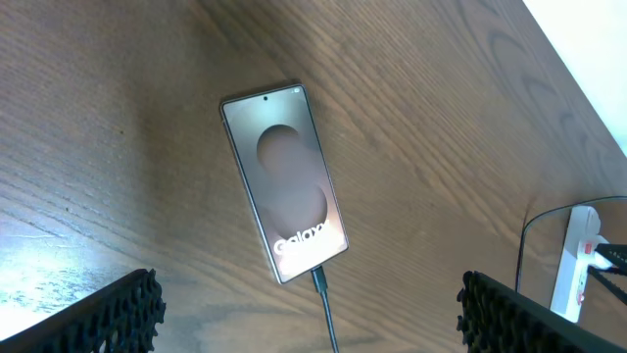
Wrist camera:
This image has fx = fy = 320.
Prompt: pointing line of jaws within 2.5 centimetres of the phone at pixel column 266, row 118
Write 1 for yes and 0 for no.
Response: 0

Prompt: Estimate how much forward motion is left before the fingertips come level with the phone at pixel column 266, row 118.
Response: approx. 0.189 metres

